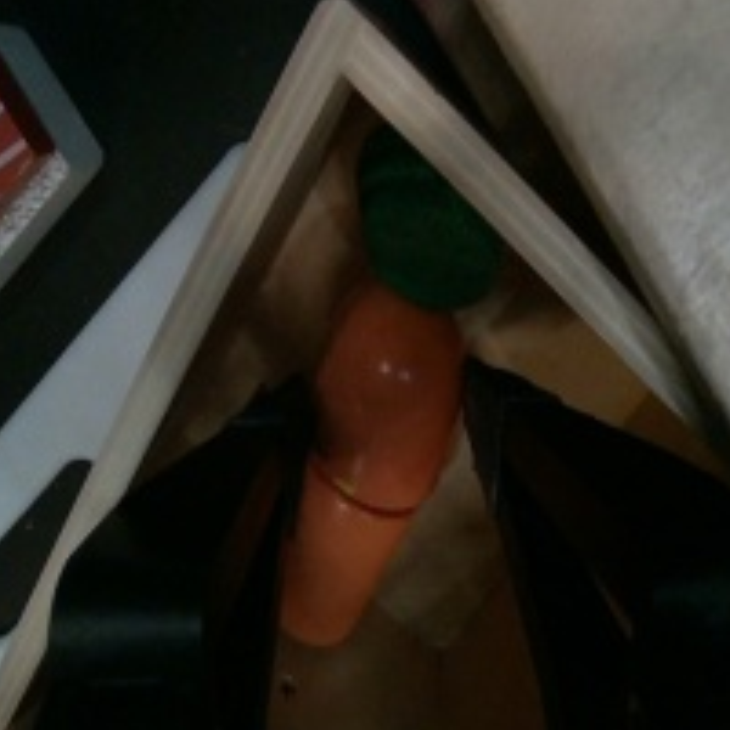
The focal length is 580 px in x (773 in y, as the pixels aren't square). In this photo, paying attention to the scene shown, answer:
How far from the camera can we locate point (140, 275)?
0.578 ft

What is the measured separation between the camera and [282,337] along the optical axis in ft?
0.550

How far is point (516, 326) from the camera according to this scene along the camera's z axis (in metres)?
0.165

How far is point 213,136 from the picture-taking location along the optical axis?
163 mm

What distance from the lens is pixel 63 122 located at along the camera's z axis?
6.05 inches

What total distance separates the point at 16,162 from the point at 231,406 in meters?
0.075

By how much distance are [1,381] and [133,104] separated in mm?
86

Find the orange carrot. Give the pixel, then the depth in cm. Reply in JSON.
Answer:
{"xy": [381, 443], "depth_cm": 13.2}

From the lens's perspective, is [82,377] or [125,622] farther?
[82,377]

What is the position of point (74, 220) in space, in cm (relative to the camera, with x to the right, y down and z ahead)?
(-8.9, -3.3, 17.4)

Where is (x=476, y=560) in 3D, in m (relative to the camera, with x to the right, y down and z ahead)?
(0.035, 0.046, 0.185)

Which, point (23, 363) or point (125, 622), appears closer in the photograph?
point (125, 622)

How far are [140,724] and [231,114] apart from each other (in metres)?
0.126

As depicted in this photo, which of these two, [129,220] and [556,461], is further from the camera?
[129,220]

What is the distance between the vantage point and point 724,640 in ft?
0.237

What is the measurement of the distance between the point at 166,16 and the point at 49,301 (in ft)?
0.255

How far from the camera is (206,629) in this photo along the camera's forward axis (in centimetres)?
7.2

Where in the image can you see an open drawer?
[333,85]

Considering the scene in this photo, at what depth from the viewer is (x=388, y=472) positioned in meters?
0.134
